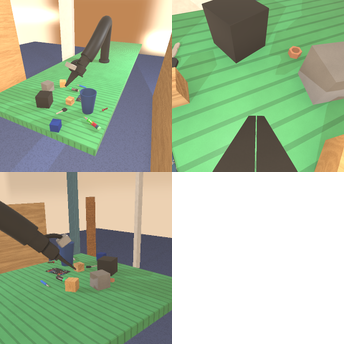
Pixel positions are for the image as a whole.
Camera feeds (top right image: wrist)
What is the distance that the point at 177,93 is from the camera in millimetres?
115

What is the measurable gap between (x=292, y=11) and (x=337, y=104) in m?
0.20

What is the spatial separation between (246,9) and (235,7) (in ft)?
0.04

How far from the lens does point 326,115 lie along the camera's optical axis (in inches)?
5.24

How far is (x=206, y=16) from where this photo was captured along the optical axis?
0.15 meters

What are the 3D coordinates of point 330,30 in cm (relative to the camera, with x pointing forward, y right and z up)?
(21.7, 12.7, 9.7)

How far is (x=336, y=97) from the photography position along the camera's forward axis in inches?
5.32

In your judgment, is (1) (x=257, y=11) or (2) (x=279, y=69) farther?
(2) (x=279, y=69)

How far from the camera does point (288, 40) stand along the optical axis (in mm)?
197

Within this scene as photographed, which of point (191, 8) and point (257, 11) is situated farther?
point (191, 8)

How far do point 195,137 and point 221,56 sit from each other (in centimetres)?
10.7

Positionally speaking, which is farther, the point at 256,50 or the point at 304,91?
the point at 256,50

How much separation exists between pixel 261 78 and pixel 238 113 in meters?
0.05

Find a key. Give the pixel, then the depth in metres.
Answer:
(173,54), 0.169 metres

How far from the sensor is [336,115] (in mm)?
134

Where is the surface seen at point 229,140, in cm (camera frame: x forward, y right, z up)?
(11.7, -2.7, -5.1)

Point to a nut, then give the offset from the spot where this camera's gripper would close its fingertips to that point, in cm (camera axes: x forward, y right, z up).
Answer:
[295, 50], offset (9.1, 5.6, 7.6)

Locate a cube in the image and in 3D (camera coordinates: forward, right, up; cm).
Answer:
(324, 72), at (11.3, 6.1, 1.2)

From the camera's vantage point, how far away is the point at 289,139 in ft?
0.39

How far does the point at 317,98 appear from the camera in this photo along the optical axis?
12.9 centimetres
